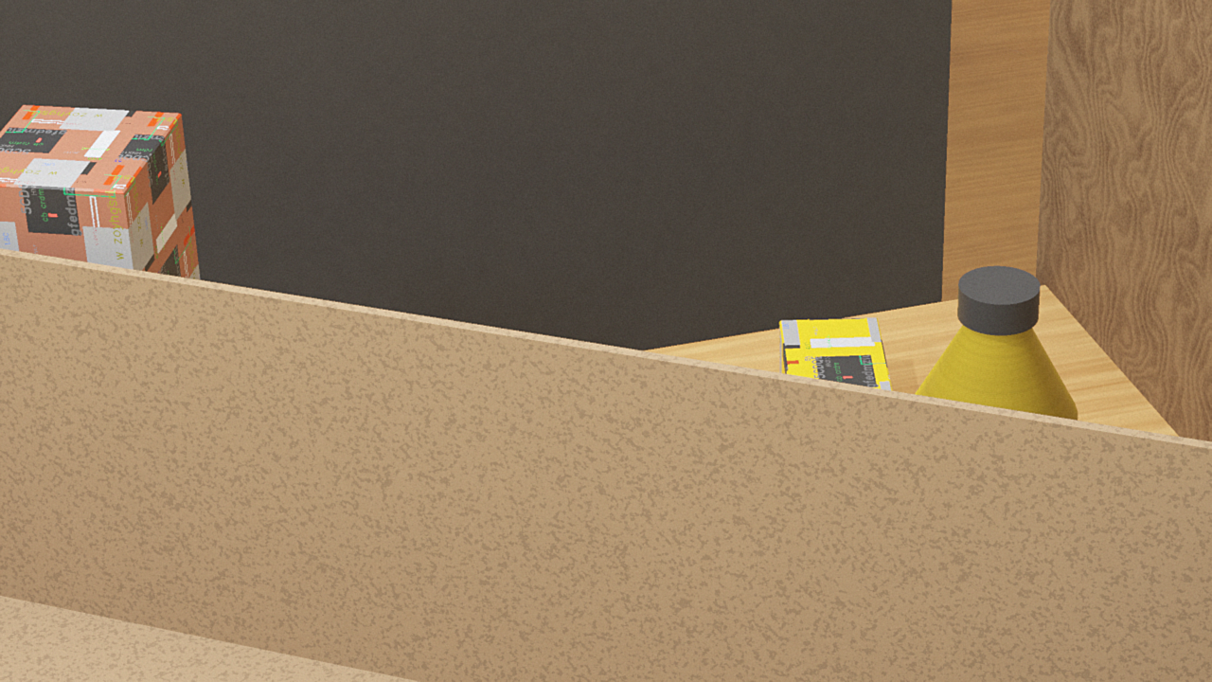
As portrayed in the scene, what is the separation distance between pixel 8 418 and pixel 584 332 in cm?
48.3

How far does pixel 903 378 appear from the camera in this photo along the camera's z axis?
1325mm

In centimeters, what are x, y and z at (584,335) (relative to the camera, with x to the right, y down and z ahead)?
(-1.2, -0.3, 155.8)

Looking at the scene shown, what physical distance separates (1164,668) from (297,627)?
1.151ft

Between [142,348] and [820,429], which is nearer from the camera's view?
[820,429]

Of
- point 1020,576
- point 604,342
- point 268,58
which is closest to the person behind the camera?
point 1020,576

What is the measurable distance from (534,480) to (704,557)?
7.0 centimetres

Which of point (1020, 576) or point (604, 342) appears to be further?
point (604, 342)

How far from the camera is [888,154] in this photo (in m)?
1.55

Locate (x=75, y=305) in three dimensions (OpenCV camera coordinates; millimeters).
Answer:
(-207, -14, 1092)

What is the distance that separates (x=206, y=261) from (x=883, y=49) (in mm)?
382

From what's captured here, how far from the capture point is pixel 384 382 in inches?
41.57

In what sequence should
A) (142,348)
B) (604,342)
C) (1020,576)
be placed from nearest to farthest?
(1020,576) < (142,348) < (604,342)

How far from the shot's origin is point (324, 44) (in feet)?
4.70

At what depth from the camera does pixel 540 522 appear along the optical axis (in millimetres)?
1062

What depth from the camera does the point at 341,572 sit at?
1109 millimetres

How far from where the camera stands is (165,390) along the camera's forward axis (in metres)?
1.10

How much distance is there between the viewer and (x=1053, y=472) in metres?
0.97

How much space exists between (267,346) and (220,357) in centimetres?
2.3

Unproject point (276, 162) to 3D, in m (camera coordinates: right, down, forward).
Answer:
(-0.171, -0.093, 1.457)

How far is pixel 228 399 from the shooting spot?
1087 millimetres

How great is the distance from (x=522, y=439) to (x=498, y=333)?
45mm
